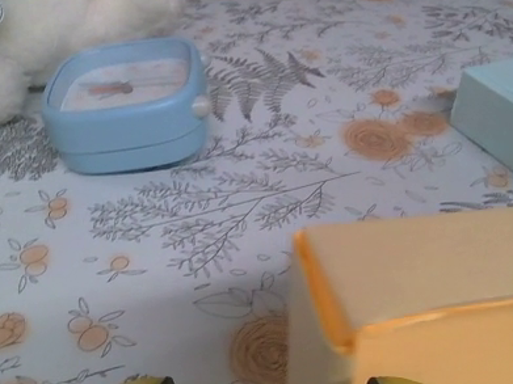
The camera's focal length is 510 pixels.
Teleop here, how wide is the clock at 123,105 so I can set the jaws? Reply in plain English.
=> My estimate is 3.4 inches.
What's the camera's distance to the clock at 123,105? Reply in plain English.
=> It's roughly 11.3 inches from the lens.
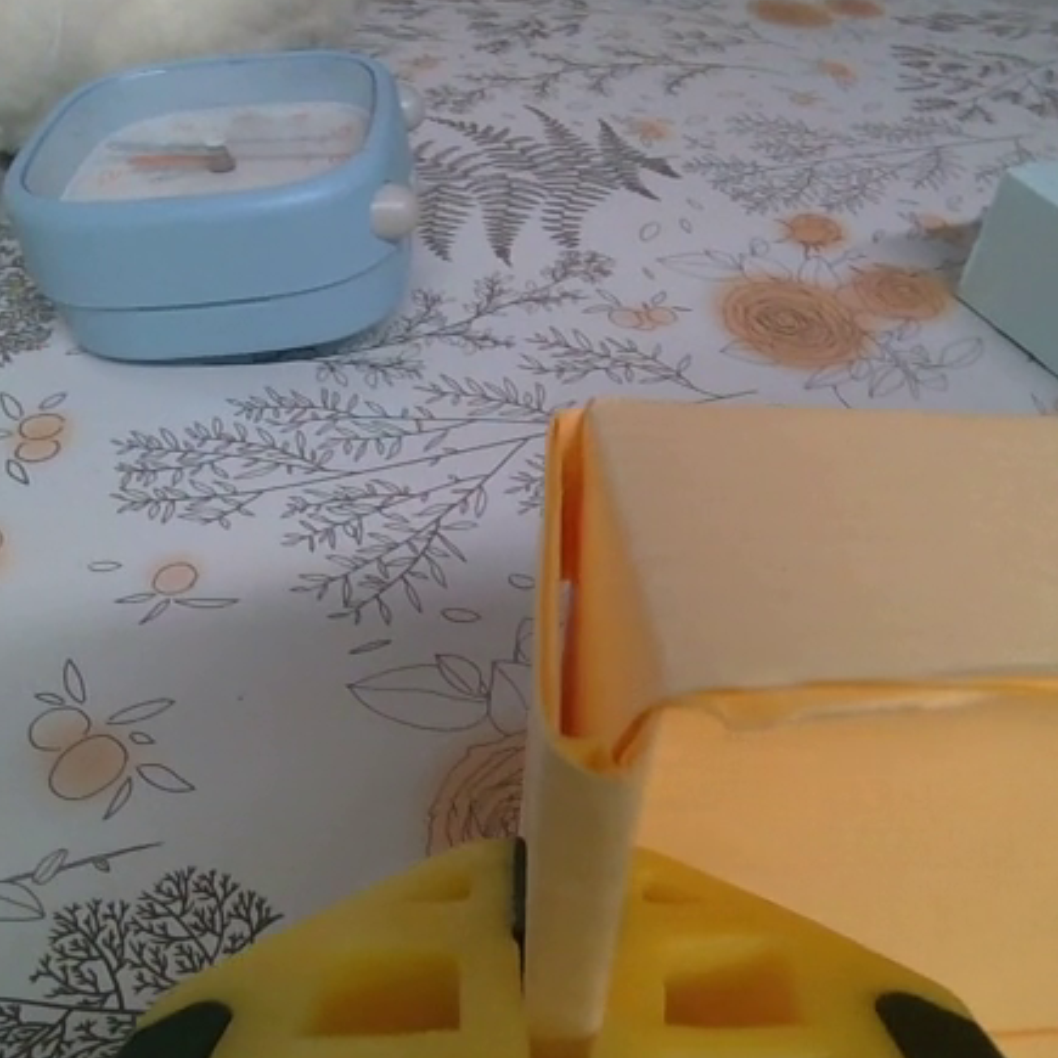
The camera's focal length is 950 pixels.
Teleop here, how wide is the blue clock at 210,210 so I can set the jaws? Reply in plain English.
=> My estimate is 3.4 inches.
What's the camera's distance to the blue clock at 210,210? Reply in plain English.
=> It's roughly 7.8 inches from the lens.
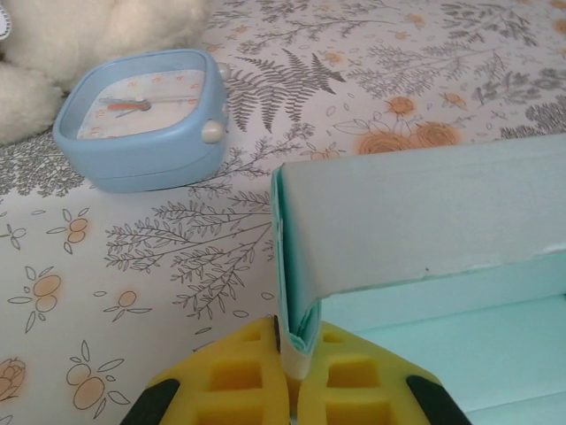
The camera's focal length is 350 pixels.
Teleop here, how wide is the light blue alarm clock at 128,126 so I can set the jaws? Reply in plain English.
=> My estimate is 3.6 inches.
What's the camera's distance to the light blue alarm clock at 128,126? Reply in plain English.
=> It's roughly 7.7 inches from the lens.
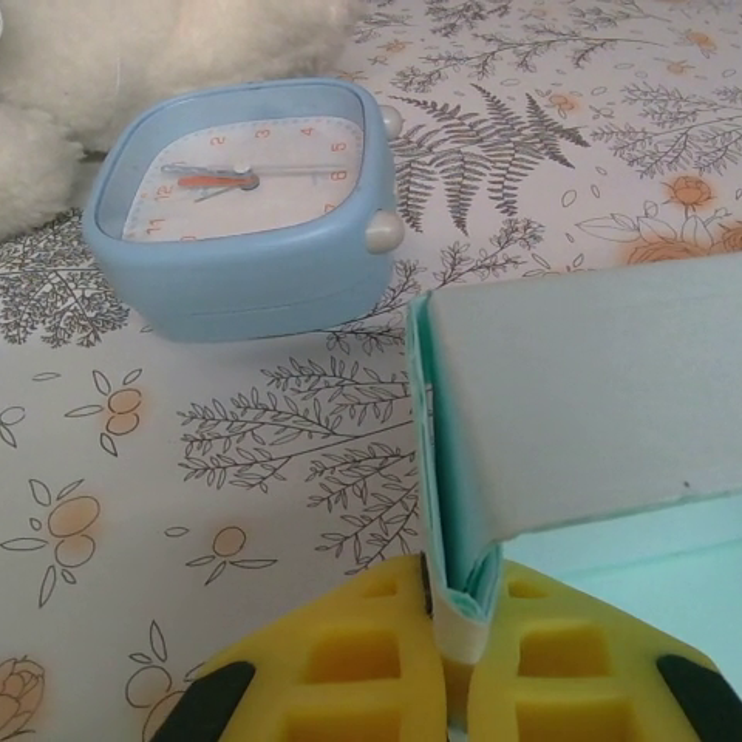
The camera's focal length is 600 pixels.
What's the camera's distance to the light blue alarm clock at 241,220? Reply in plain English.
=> It's roughly 7.3 inches from the lens.
